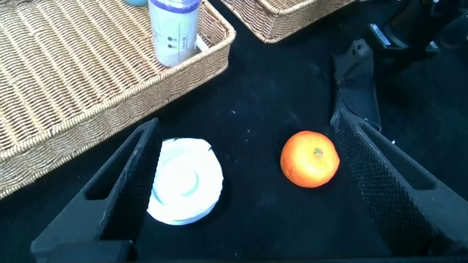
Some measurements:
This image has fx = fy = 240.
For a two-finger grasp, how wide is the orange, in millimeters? ~71 millimeters.
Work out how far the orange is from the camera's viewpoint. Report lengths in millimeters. ~296 millimeters.
